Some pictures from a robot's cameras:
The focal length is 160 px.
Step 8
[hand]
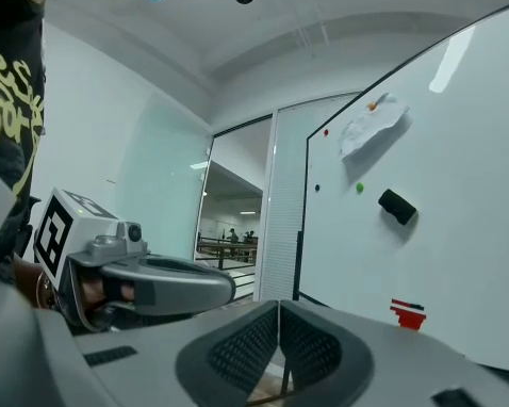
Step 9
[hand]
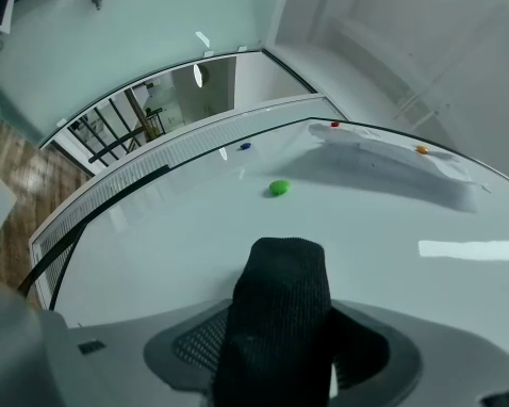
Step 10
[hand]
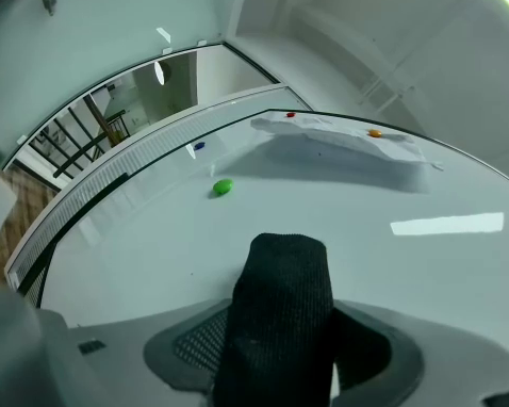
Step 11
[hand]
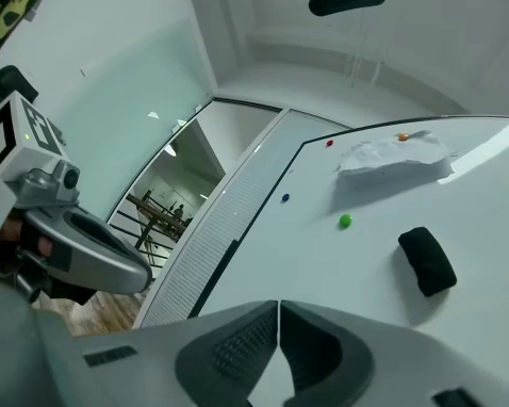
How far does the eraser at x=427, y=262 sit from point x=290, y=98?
Approximately 53.8 inches.
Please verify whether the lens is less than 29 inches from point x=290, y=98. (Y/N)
N.
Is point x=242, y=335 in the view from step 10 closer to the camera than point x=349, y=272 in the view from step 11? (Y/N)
Y.
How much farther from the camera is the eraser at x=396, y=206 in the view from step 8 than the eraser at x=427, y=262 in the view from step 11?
6.7 inches.
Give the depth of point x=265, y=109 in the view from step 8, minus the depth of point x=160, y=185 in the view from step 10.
44.0 inches.
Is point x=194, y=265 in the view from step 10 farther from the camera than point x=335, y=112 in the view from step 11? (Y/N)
N.
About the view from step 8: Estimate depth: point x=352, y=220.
Approximately 18.4 inches.
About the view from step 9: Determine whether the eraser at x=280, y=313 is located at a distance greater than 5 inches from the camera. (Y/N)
N.
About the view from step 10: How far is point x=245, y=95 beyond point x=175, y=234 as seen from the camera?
Approximately 29.7 inches.
